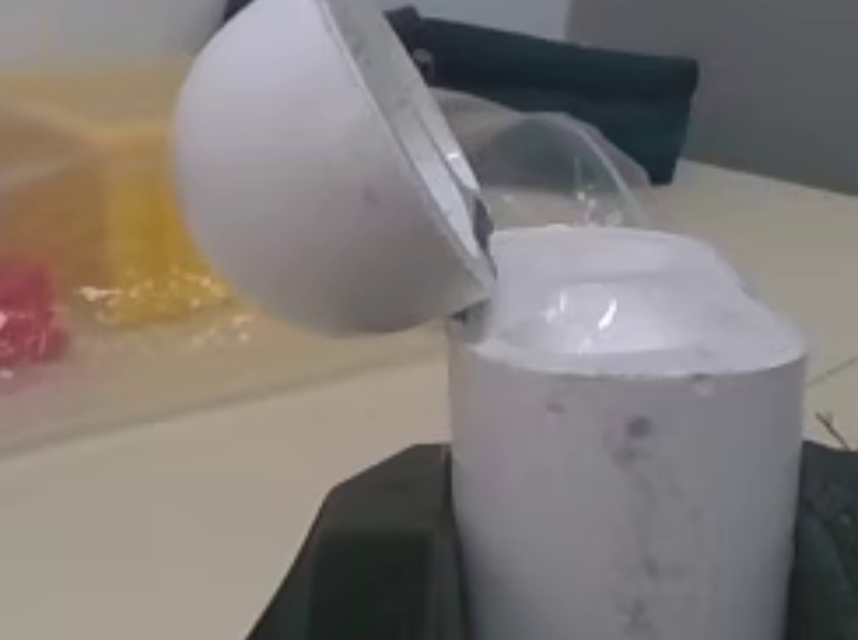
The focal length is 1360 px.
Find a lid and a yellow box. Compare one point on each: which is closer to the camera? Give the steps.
Lid: at (330, 201), depth ≈ 7.4 cm
Yellow box: at (75, 141), depth ≈ 51.1 cm
Comparison: 7.4 < 51.1
Answer: lid
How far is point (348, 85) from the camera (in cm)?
7.3
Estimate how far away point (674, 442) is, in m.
0.07
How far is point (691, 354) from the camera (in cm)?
7.3
